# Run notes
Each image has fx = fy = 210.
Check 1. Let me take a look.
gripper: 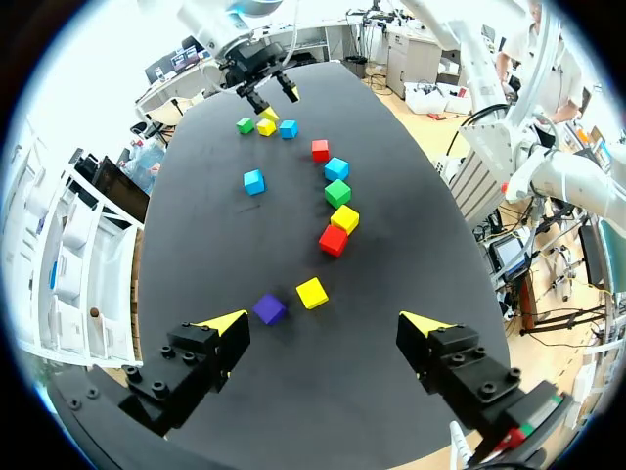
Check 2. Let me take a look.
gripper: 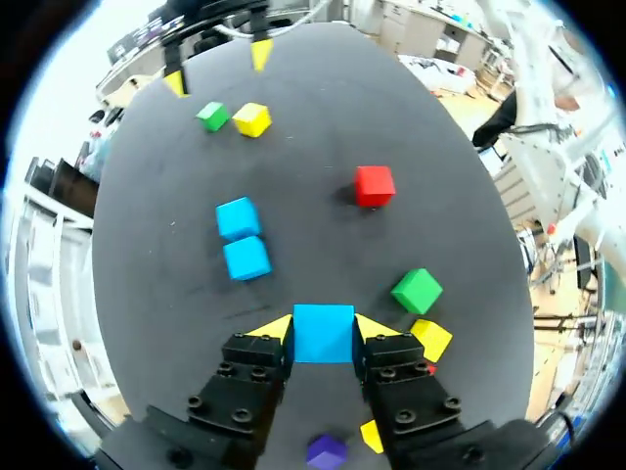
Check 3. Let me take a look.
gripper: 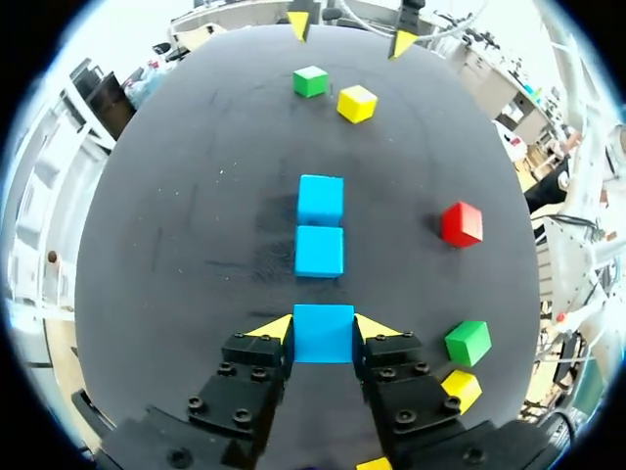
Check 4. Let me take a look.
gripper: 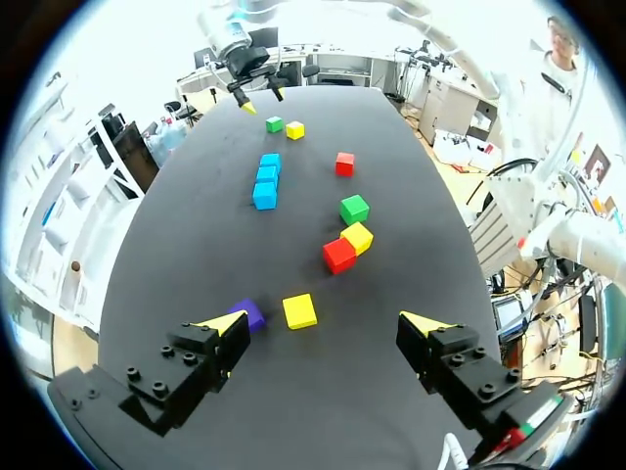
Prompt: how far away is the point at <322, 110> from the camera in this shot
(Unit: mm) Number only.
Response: 527

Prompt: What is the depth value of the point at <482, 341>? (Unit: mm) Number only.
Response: 198

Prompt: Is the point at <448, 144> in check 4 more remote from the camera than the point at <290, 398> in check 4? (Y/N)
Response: Y

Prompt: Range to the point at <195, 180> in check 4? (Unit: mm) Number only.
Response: 365

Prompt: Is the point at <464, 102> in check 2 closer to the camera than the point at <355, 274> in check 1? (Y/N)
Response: N

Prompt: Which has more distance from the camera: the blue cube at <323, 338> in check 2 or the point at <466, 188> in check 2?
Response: point at <466, 188> in check 2

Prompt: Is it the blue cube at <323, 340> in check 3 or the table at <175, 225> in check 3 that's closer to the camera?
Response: blue cube

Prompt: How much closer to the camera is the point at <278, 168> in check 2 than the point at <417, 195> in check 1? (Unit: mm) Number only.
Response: 111

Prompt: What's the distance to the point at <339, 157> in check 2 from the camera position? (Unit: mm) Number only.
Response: 223

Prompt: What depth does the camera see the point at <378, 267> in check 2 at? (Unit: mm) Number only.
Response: 194

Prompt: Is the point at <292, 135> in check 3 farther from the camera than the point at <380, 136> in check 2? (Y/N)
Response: N

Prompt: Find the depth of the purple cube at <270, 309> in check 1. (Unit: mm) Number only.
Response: 253

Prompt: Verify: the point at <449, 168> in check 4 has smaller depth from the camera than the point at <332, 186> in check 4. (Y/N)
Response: N

